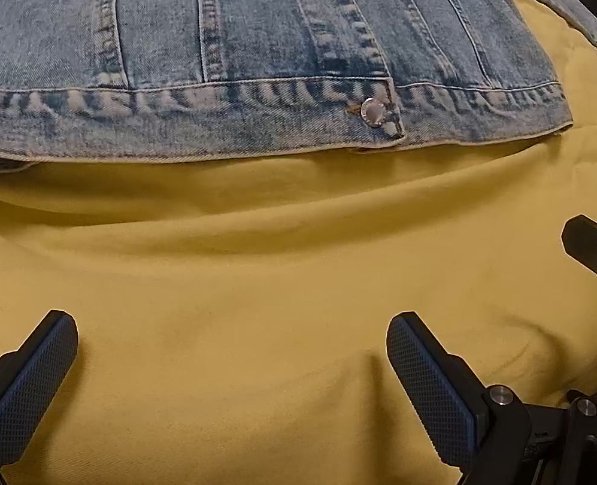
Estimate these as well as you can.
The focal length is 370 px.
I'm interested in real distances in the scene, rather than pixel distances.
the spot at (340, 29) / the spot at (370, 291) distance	14.2 centimetres
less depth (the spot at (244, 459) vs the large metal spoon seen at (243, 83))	can't see any large metal spoon
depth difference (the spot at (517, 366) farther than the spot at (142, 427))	5.2 centimetres
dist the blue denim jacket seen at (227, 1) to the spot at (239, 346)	18.0 centimetres
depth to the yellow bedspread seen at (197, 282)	16.1 centimetres
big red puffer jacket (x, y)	can't see any big red puffer jacket
